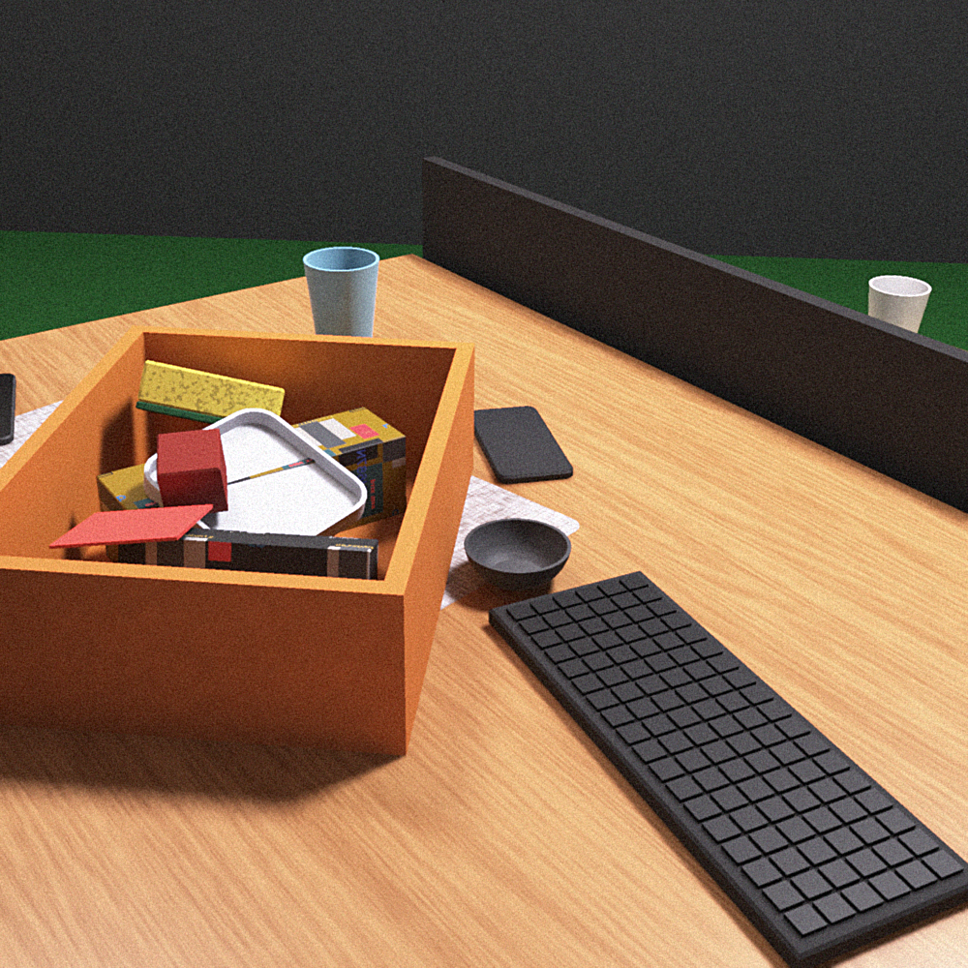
- How far is the sponge at [201, 394] from me, looking through this camera?
- About 1.053 m
- What is the distance between the camera and the keyboard at [735, 771]?
- About 0.801 m
- Which one is less deep in the scene, the tile at [133, 527] or pixel [301, 204]?
- The tile at [133, 527]
- What's the extra depth of pixel [241, 168] beyond the cup at [342, 290]?
- About 3.256 m
- From the camera's point of view, is pixel [311, 42] or pixel [748, 647] farther away?
- Pixel [311, 42]
- camera to pixel [123, 547] distance pls
- About 0.871 m
- What's the camera's distance to pixel [812, 670]?
- About 0.922 m
- What's the camera depth reading for pixel [78, 222]?
- About 4.718 m
